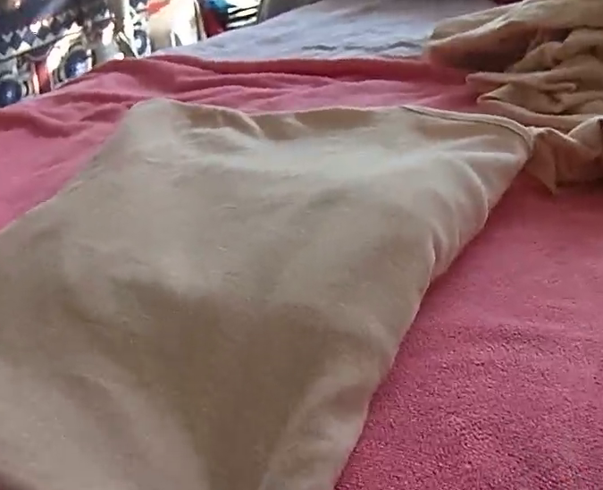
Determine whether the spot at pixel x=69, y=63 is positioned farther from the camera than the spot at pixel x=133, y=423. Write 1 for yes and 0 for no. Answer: 1
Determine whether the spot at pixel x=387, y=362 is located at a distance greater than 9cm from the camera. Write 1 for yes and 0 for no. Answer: 1
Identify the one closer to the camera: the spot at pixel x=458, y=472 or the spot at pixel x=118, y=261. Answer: spot at pixel x=458, y=472
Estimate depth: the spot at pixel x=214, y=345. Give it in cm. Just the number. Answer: 20
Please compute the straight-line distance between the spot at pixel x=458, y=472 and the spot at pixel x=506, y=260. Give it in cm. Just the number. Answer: 12
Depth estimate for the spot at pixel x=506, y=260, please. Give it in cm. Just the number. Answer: 26
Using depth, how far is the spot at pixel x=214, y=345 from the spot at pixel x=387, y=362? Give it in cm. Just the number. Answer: 5
